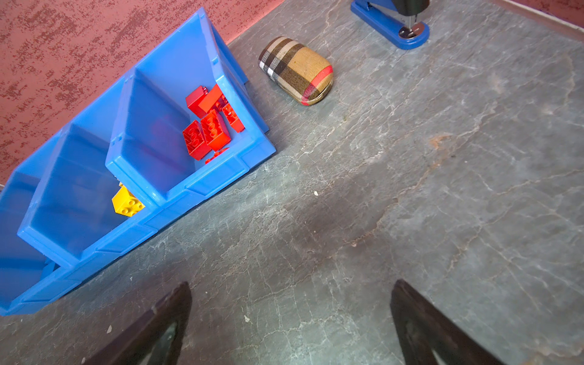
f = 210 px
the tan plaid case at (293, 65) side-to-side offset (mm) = right 10
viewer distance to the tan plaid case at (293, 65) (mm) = 289
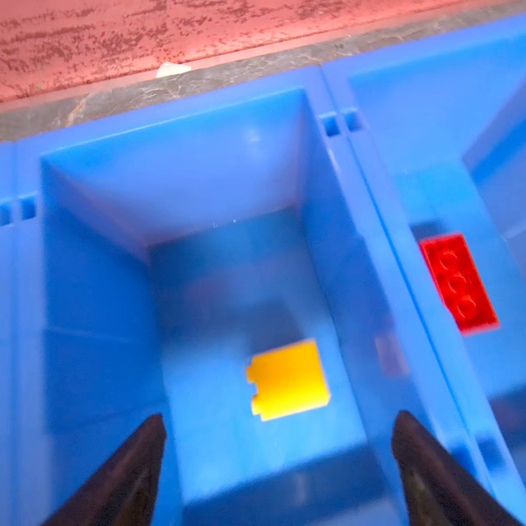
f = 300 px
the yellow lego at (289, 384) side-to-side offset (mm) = right 8
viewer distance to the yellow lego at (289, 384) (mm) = 183
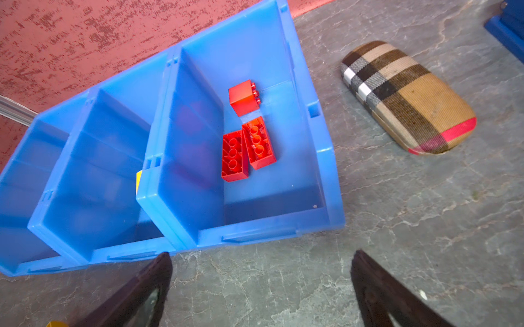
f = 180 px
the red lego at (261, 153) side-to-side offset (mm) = right 5
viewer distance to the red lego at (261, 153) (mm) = 233
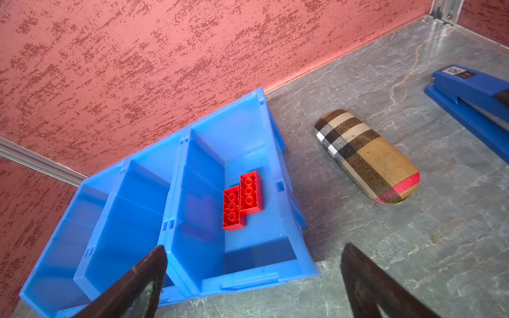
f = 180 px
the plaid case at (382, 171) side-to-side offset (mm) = right 162
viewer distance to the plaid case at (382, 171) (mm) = 217
